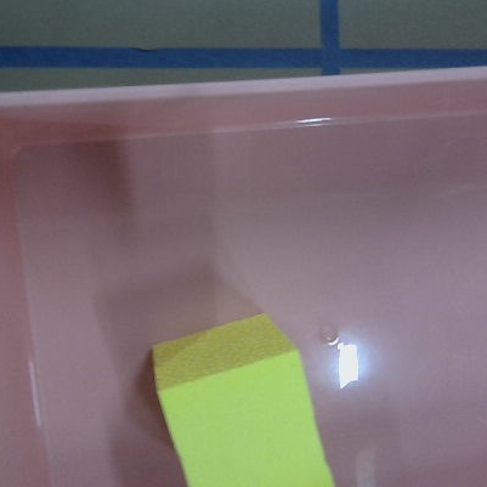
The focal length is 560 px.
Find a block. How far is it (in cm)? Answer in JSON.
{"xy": [233, 395], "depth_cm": 22.2}
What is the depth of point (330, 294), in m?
0.289
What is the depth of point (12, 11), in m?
0.263
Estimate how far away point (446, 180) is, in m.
0.293
